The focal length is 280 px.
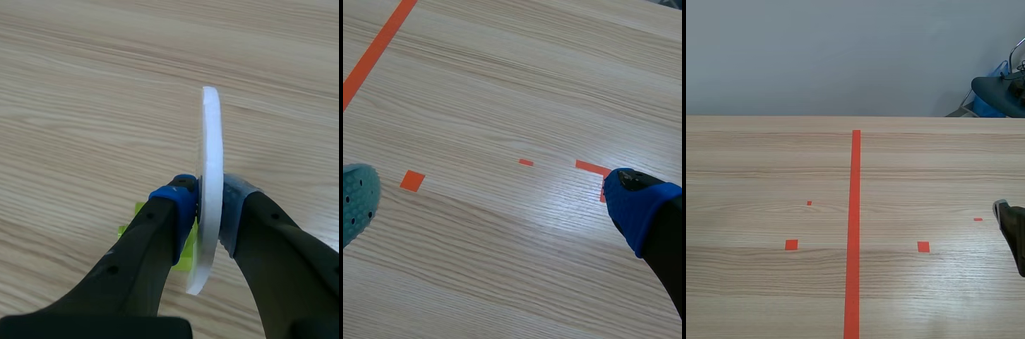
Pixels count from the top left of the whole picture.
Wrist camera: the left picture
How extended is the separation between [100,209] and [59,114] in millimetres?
91

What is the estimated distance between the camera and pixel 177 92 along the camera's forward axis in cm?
23.3

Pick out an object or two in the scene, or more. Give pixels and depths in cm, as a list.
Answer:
- wooden table (60, 106): 22.6 cm
- thin white disc (209, 156): 11.3 cm

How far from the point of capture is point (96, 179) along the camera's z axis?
193 millimetres

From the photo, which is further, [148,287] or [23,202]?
[23,202]

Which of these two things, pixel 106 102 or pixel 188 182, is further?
pixel 106 102

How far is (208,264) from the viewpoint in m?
0.12

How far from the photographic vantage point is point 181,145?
0.21 metres

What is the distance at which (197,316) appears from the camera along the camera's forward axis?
14.9 centimetres

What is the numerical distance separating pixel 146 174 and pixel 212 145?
3.44 inches

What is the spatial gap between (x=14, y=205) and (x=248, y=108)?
0.604ft

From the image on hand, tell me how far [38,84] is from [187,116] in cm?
12.9

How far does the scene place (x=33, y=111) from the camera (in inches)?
8.81

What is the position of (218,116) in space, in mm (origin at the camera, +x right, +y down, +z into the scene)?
(22, -23, 121)

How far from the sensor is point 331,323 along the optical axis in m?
0.06

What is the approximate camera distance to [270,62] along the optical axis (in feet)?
0.82

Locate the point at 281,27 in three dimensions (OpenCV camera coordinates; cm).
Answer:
(11.4, -14.5, 27.7)

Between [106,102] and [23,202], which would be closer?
[23,202]
